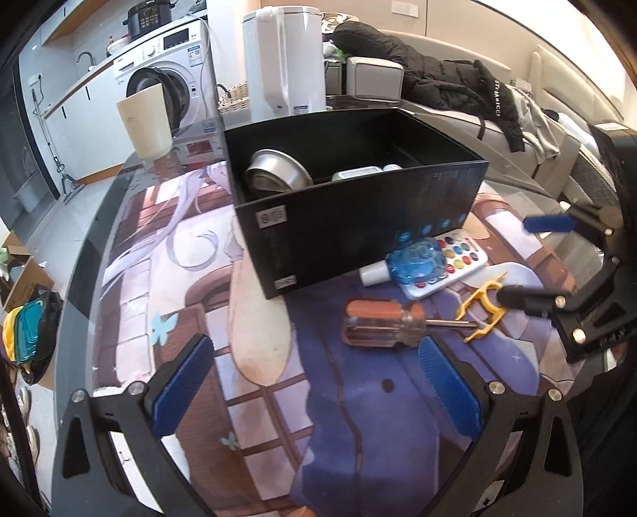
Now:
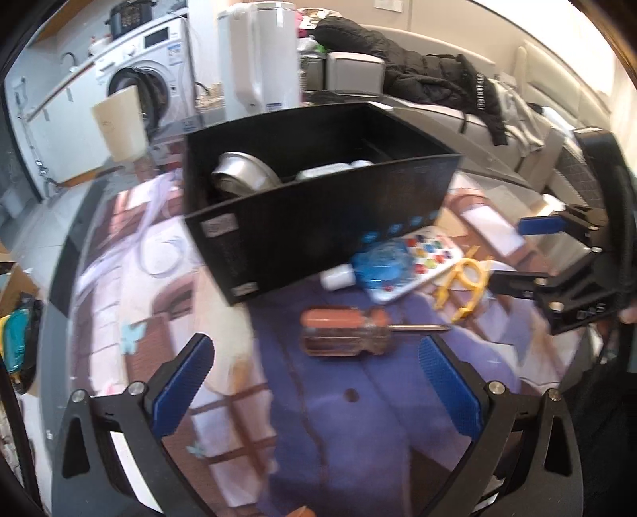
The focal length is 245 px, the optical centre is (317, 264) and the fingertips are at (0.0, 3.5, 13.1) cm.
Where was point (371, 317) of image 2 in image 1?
[408, 310]
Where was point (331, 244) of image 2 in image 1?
[367, 242]
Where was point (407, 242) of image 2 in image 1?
[438, 243]
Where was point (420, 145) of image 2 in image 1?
[449, 151]
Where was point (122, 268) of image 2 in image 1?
[151, 261]
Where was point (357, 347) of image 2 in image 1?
[394, 339]
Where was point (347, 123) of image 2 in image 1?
[377, 127]
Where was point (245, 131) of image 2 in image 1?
[279, 130]
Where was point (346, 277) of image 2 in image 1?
[382, 273]
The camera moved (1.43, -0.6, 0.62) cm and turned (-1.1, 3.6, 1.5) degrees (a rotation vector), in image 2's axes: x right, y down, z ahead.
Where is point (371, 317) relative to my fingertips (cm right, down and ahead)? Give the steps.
Same point in image 1: (408, 310)
Lens distortion: too large to triangulate
Depth by eye ≈ 11.7 cm
Right of the camera = (x - centre x) · depth / focal length = (371 - 317) · 11.7 / 245 = 2.6 cm
Down from the camera = (y - centre y) · depth / focal length = (317 - 264) · 11.7 / 245 = 2.5 cm
Offset = (right, down, depth) - fingertips = (2.6, 2.5, 11.7) - (0.0, 3.5, 13.1) = (2.6, -1.0, -1.4) cm
Between the fingers? maybe
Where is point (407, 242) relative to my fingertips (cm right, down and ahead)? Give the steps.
Same point in image 1: (438, 243)
Lens distortion: too large to triangulate
Depth by eye ≈ 17.1 cm
Right of the camera ≈ 6.7 cm
Down from the camera ≈ -1.6 cm
Offset = (right, down, depth) - fingertips = (6.7, -1.6, 17.1) - (0.0, 3.5, 13.1) = (6.7, -5.1, 4.0) cm
Between the fingers? no
